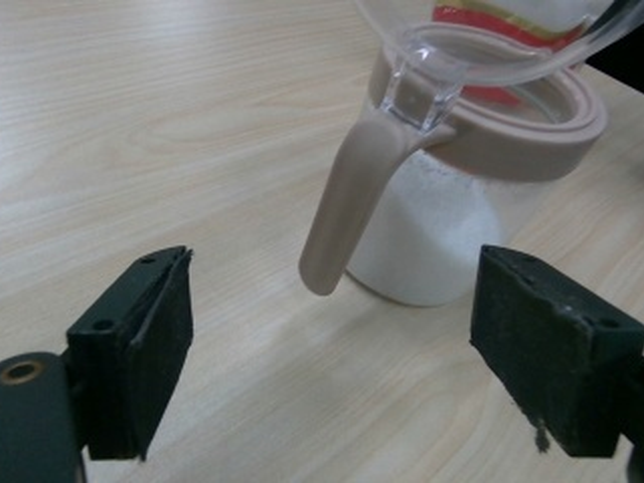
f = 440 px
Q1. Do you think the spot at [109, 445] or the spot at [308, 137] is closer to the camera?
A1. spot at [109, 445]

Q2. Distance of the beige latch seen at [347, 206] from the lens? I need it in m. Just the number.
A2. 0.134

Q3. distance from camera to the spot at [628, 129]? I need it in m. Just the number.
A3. 0.372

